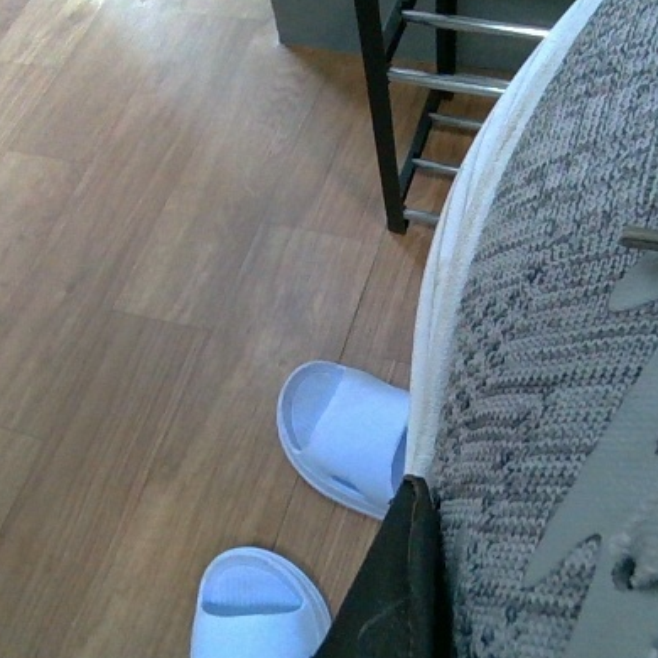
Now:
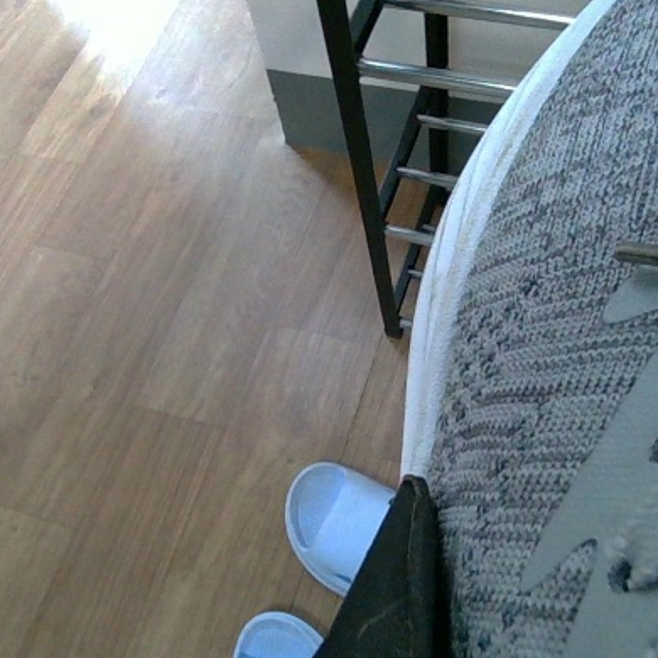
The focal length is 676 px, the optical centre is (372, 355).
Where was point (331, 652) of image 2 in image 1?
on the gripper
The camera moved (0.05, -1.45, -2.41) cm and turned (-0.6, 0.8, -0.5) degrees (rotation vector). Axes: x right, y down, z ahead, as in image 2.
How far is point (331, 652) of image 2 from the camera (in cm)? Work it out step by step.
Match in image 1: it moves with the camera, so can't triangulate
Depth by eye ≈ 6.5 cm
